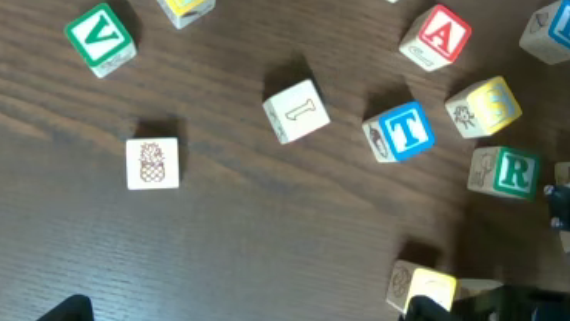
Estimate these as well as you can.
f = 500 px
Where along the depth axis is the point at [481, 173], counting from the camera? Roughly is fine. 35 centimetres.
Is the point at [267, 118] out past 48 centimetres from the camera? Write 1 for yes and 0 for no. 0
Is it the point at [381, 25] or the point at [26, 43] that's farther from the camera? The point at [381, 25].
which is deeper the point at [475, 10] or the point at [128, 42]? The point at [475, 10].
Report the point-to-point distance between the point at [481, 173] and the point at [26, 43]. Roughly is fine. 31 centimetres.
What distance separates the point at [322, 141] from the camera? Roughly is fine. 35 centimetres.
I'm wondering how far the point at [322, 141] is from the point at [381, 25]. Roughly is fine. 9 centimetres.
